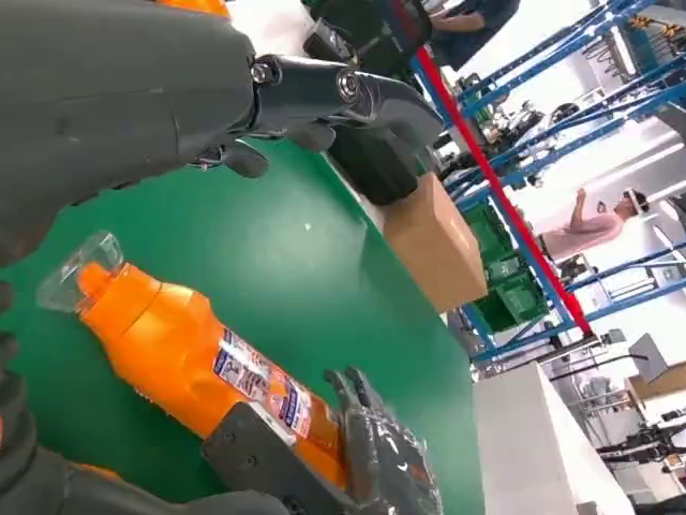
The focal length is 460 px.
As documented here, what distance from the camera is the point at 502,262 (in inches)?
109.63

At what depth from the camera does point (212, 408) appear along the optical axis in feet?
0.967

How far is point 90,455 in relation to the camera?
0.274 m

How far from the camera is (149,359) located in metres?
0.281

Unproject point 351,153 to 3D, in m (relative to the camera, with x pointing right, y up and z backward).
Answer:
(0.014, 0.195, -0.866)

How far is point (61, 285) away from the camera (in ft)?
0.939

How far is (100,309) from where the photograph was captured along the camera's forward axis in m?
0.279

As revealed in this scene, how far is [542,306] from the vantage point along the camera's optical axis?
9.104ft

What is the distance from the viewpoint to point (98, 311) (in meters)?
0.278

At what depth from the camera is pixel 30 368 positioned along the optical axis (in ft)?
0.887

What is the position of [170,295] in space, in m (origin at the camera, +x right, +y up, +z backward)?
(-0.114, -0.025, -0.302)
